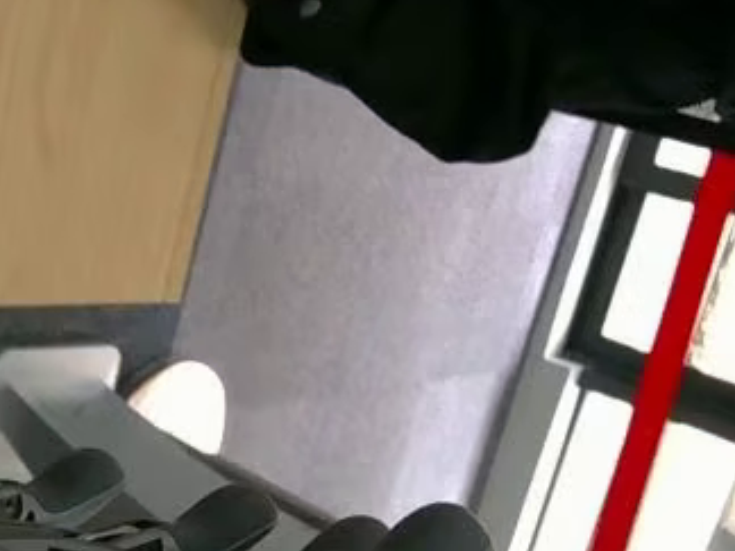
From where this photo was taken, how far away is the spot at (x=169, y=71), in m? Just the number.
0.596
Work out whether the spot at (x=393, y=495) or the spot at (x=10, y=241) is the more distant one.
spot at (x=393, y=495)
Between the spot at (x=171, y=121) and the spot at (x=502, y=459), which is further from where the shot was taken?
spot at (x=502, y=459)
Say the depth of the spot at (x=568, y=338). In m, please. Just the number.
4.051
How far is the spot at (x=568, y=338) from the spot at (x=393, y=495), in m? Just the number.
1.202
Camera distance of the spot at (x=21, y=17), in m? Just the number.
0.490
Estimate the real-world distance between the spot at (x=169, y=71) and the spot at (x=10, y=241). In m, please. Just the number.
0.150
